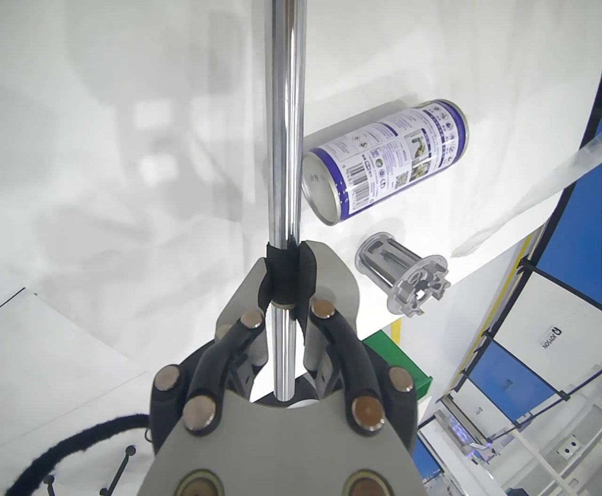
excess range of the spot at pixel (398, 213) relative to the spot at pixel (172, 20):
11.5 cm
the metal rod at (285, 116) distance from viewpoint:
9.0 cm
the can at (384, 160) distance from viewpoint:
11.9 cm
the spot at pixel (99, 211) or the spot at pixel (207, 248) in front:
The spot at pixel (99, 211)
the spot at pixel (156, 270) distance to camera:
14.7 cm
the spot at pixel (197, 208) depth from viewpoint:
13.7 cm
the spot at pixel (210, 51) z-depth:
10.1 cm
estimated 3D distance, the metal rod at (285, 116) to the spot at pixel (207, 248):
10.0 cm
